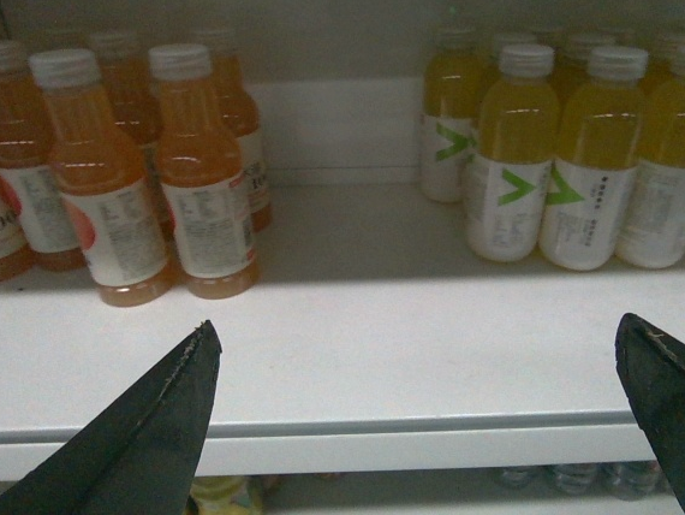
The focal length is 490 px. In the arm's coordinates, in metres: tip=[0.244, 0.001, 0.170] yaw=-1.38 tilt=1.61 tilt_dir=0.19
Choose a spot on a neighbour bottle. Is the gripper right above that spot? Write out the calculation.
Neighbour bottle: at (96, 160)
Spot straight below the gripper: below the picture
Offset right in the picture ~ -0.200 m
Offset up in the picture ~ 0.252 m
Picture right, in the arm's axes = (cos(yaw), sin(yaw)) = (cos(-1.38), sin(-1.38)) = (0.190, -0.982)
Picture up, in the arm's axes = (-sin(yaw), cos(yaw)) = (0.982, 0.190)
Move = offset right * picture right + offset up * picture up = -0.200 * (0.190, -0.982) + 0.252 * (0.982, 0.190) = (0.209, 0.244) m
Target = tip + move = (0.244, 0.001) + (0.209, 0.244) = (0.453, 0.245) m
Length of the move = sqrt(0.209**2 + 0.244**2) = 0.321 m
Lined up (within 0.02 m)? 0.321 >= 0.02, so no
